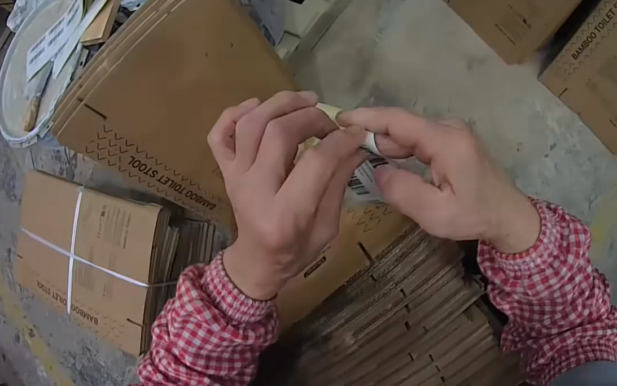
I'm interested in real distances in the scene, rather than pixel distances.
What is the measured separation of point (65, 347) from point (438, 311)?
4.057ft

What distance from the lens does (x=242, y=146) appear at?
20.0cm

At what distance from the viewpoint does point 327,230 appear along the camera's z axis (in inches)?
8.83

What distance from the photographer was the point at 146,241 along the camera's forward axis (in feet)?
2.02

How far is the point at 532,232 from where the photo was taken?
198 mm

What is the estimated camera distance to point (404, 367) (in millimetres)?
329

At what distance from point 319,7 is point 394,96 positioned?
0.28 meters

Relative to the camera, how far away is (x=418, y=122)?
193mm

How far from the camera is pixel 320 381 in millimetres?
343

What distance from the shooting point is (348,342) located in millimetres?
341

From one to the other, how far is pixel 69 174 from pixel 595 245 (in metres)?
1.60

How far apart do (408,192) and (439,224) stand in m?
0.03

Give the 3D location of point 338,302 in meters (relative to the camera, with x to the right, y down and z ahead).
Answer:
(0.030, 0.114, 0.348)

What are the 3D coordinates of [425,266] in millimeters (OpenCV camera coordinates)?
(119, 76, 336)

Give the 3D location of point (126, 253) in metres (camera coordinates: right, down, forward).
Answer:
(-0.364, 0.124, 0.621)

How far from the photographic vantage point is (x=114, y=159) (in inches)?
19.46

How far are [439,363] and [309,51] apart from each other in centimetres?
74.5

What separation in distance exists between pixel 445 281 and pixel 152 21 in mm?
484
